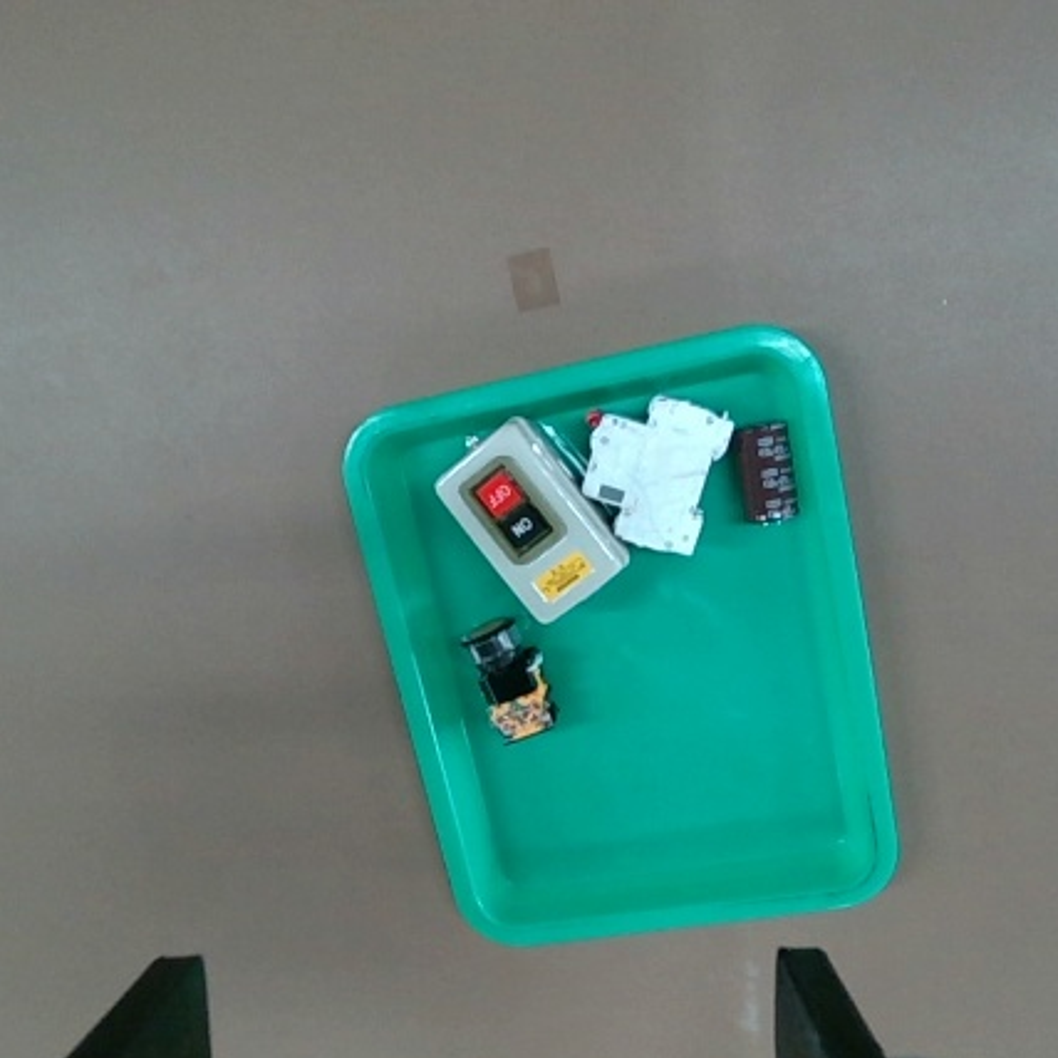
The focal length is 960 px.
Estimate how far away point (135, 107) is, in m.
0.52
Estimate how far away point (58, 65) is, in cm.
52.5
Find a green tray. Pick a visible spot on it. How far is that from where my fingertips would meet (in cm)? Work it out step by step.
Where the fingertips would meet: at (498, 967), depth ≈ 16.4 cm
Green tray: at (796, 816), depth ≈ 56.8 cm
Ahead = object depth - fingertip depth = 56.8 - 16.4 = 40.4 cm
Right of the fingertips ≈ 15.1 cm
Down from the fingertips ≈ 6.3 cm
Distance = √(ahead² + right² + down²) = √(40.4² + 15.1² + 6.3²) = 43.6 cm
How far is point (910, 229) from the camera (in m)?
0.48
